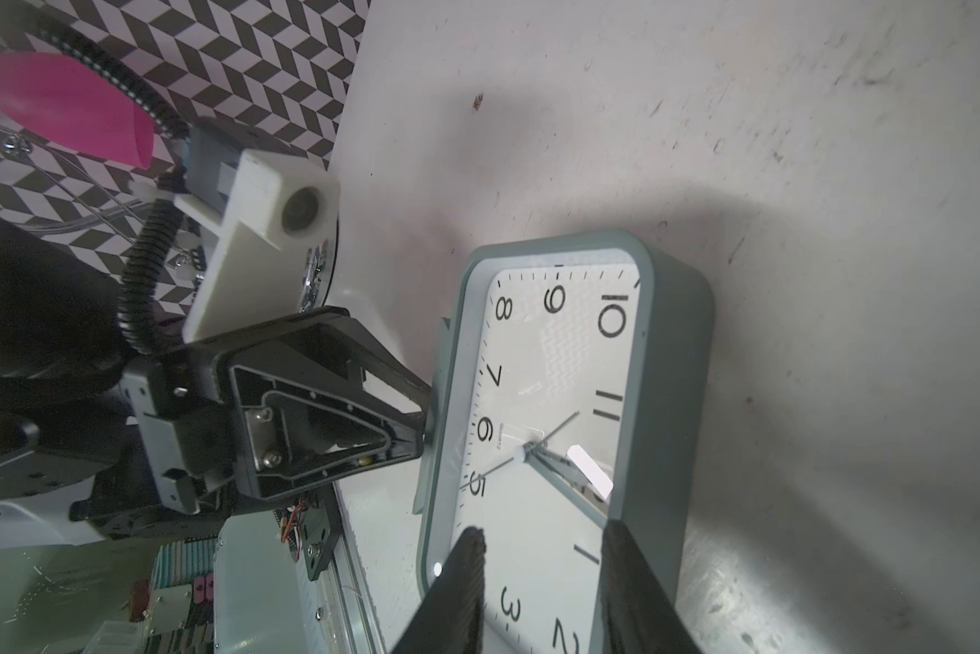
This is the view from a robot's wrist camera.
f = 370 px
- In the image from the wrist camera, what shift lines the gripper up on the alarm clock at (548, 391) in mm?
- Right by 8 mm and up by 6 mm
- Along the gripper's pointing direction, how far is the fingertip plane from the alarm clock at (548, 391) in mm?
- Approx. 56 mm
